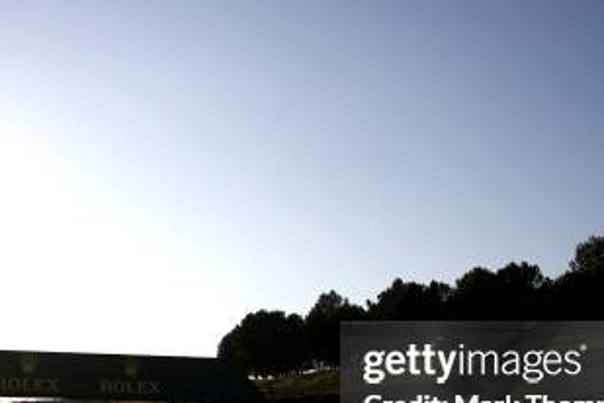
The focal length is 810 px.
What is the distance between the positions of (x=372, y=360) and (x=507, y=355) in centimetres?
1134

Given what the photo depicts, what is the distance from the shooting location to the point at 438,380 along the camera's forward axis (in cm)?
6705

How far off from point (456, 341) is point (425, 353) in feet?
28.1

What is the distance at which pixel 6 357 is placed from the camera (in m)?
50.4

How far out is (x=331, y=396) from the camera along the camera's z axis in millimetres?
71122

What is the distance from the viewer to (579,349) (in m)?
62.2

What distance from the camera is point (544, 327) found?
3115 inches

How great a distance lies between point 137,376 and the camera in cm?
5215

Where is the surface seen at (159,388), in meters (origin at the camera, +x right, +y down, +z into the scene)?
(-9.49, 12.46, 52.44)

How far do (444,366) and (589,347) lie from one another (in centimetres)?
1255

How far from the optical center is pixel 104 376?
51.4m

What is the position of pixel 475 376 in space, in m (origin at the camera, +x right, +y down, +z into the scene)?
(14.23, 14.49, 67.08)

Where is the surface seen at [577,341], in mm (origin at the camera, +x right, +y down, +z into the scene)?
(21916, 11288, 66050)

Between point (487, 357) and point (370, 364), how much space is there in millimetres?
10010

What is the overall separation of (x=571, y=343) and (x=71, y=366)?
129 ft

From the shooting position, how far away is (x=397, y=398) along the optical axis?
65.5 m

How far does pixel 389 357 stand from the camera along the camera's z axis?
219ft

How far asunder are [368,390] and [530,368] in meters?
13.8
